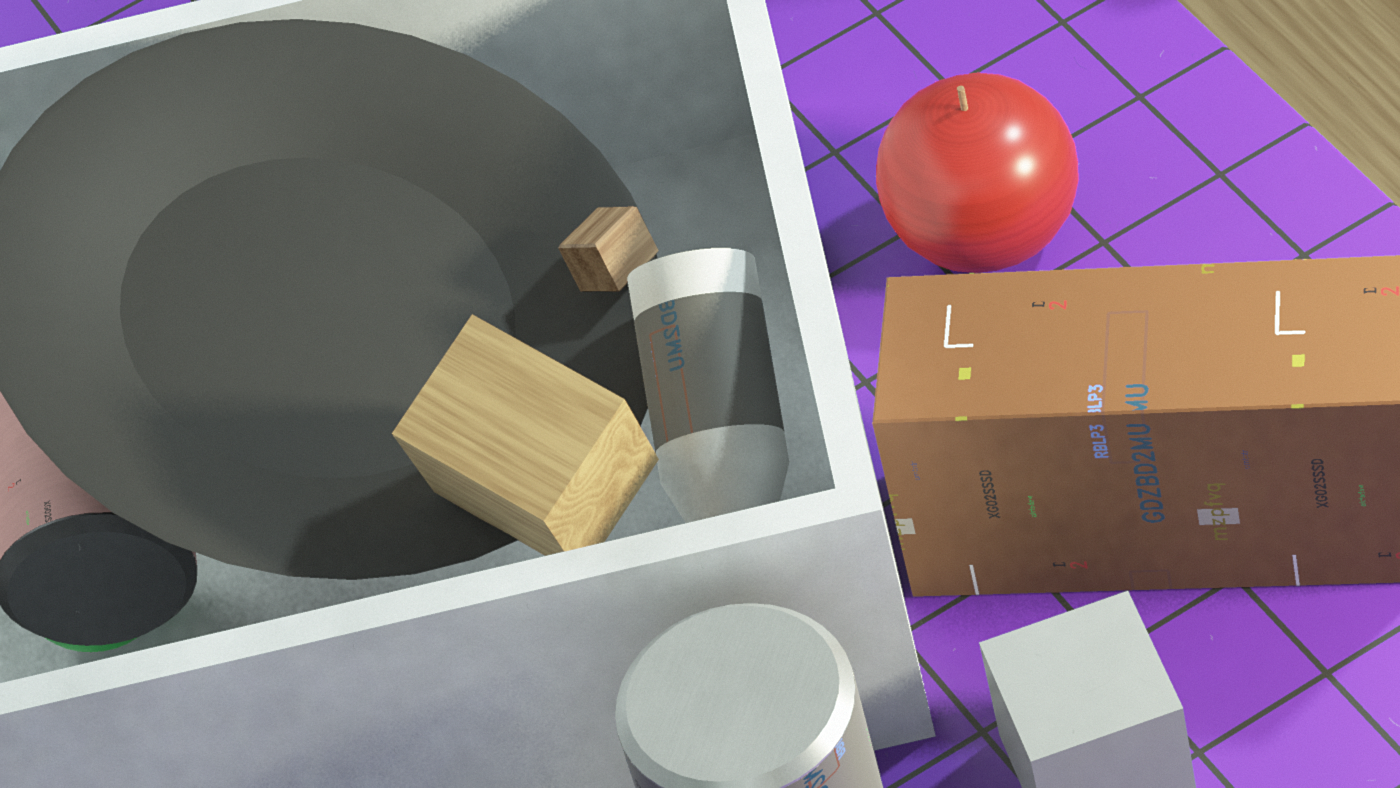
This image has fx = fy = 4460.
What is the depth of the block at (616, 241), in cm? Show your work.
Real size ≈ 3.1 cm
Edges: (575, 280), (641, 218)
Size in pixels = √((641 - 575)² + (280 - 218)²) = 91 px
Distance from the camera = focal length · real size / size in pixels = 4460 · 3.1 / 91 = 151.9 cm
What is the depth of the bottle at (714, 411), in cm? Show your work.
Real size ≈ 8.8 cm
Edges: (687, 251), (731, 512)
Size in pixels = √((731 - 687)² + (512 - 251)²) = 265 px
Distance from the camera = focal length · real size / size in pixels = 4460 · 8.8 / 265 = 148.1 cm
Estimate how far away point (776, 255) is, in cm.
161.4
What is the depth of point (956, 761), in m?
1.46
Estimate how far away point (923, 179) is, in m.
1.55
